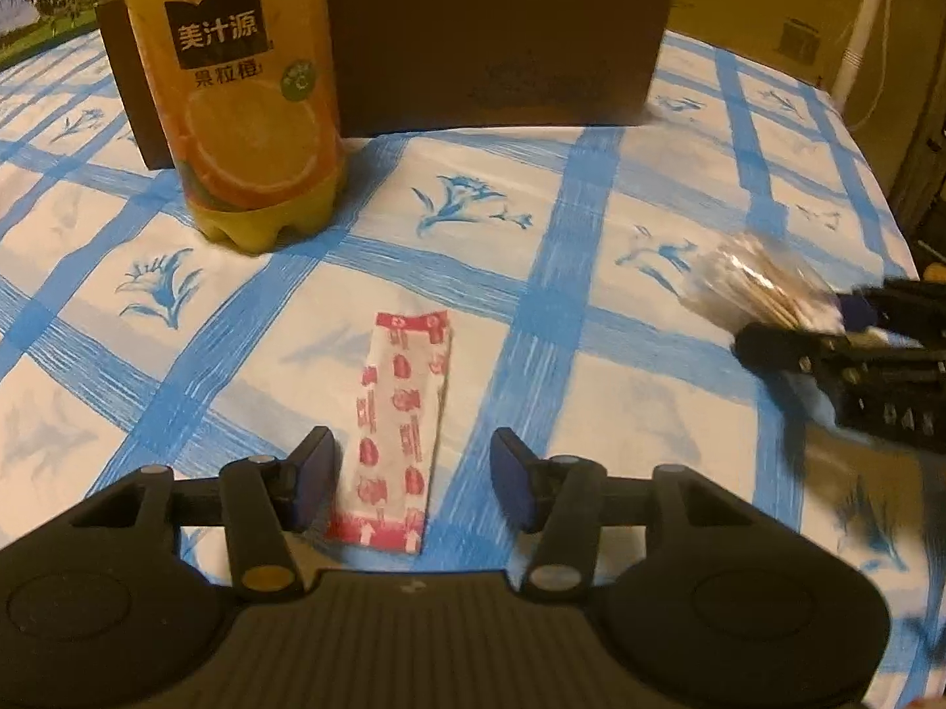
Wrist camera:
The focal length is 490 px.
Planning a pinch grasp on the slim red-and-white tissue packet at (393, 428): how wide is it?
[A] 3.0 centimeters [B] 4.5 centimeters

A

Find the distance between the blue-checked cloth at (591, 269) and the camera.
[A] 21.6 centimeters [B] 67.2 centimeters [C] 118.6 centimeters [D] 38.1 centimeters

A

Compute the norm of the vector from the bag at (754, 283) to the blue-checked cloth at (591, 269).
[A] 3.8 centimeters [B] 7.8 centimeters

B

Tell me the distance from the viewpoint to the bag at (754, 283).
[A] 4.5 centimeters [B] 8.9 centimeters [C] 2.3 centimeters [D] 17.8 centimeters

D

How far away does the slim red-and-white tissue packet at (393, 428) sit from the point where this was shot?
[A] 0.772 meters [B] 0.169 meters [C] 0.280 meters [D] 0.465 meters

B

